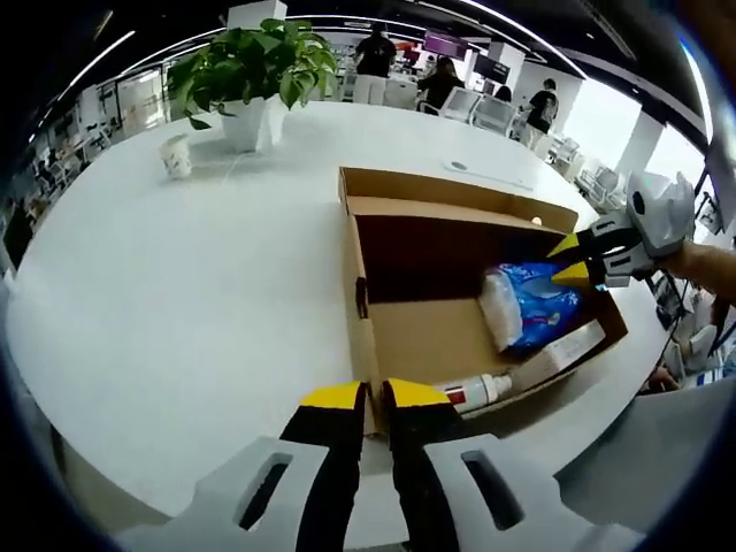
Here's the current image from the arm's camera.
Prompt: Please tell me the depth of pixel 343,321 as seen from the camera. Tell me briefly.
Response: In camera coordinates, pixel 343,321 has a depth of 8.8in.

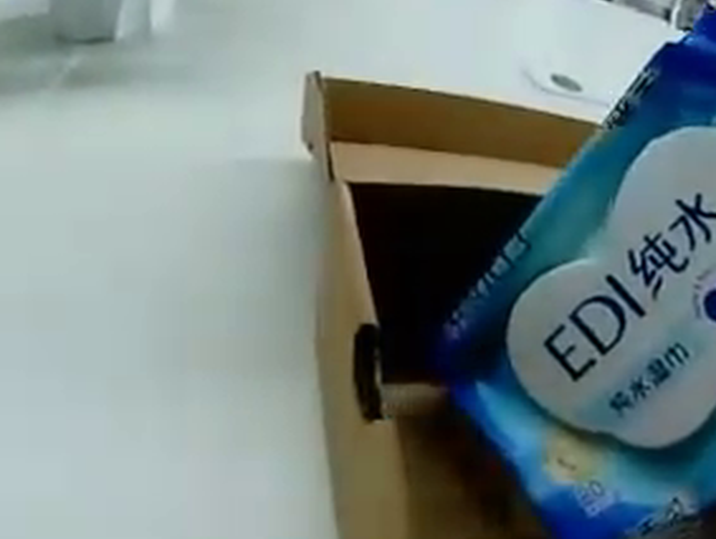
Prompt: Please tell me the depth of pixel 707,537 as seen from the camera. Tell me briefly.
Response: In camera coordinates, pixel 707,537 has a depth of 6.5in.

